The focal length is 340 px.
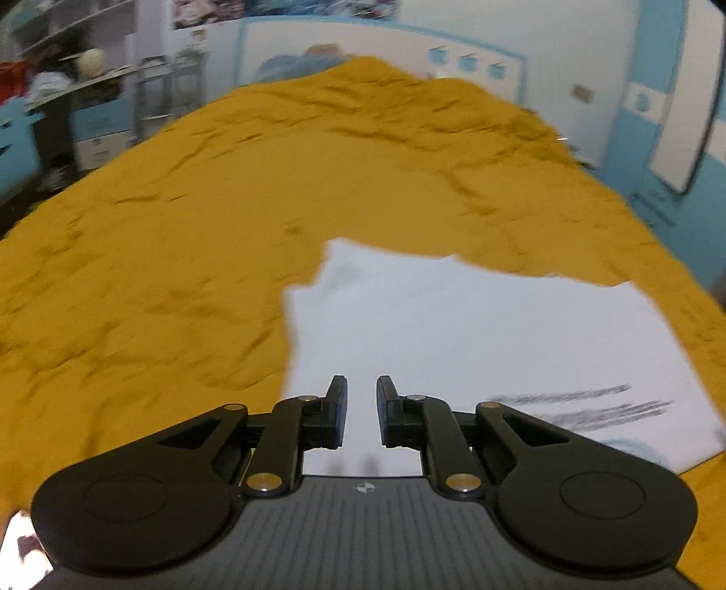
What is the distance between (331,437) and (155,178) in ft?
2.040

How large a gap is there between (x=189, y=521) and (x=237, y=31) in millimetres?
2047

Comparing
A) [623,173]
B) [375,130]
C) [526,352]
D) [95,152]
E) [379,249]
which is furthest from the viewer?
[623,173]

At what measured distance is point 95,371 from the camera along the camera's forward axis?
0.723 ft

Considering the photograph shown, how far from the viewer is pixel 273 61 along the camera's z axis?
1100 millimetres

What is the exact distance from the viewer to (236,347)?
0.885 ft

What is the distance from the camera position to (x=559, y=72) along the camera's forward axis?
1.366 metres

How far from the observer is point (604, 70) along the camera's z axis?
1.279 meters

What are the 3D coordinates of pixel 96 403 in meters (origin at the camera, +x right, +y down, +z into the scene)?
(-0.212, 0.079, 0.197)

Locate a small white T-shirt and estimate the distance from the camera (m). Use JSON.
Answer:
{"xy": [476, 327], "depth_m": 0.320}

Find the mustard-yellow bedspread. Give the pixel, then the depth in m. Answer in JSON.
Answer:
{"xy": [159, 272], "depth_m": 0.322}

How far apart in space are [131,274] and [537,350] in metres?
0.442

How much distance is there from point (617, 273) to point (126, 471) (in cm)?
64.5

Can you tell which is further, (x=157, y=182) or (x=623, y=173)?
(x=623, y=173)

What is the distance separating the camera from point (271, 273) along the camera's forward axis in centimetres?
34.6

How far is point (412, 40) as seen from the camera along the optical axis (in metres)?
1.326

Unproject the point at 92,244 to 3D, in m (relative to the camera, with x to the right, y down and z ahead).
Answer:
(-0.359, -0.079, 0.337)

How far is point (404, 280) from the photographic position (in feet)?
1.188

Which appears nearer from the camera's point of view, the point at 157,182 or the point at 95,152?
the point at 157,182
